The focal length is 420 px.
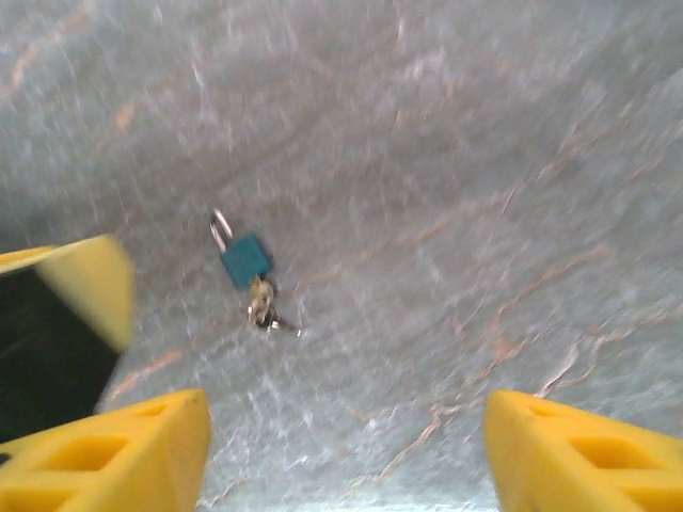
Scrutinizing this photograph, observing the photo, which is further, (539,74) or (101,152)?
(101,152)

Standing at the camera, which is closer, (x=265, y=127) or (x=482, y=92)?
(x=482, y=92)

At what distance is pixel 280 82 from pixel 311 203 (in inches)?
3.27

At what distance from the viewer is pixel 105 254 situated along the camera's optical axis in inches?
5.33

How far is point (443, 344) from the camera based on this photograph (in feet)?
0.710

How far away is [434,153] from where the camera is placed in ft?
0.763

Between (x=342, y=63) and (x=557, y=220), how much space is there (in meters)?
0.155

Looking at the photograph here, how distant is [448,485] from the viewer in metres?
0.206

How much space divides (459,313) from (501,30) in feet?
0.528

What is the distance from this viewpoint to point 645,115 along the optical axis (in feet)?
0.688

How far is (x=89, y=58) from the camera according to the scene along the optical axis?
305 millimetres

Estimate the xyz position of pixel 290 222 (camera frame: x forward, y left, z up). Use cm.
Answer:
(24.7, 3.3, 1.8)

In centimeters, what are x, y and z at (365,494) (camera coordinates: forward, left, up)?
(21.4, -1.0, -12.5)

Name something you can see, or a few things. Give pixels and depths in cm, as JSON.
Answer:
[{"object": "keys", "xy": [261, 307], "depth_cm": 24.3}, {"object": "padlock", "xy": [245, 259], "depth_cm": 24.2}]

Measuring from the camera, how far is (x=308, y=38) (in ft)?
0.862

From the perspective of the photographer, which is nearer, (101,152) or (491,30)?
(491,30)

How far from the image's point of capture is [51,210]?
11.47 inches

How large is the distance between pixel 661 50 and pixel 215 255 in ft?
0.878
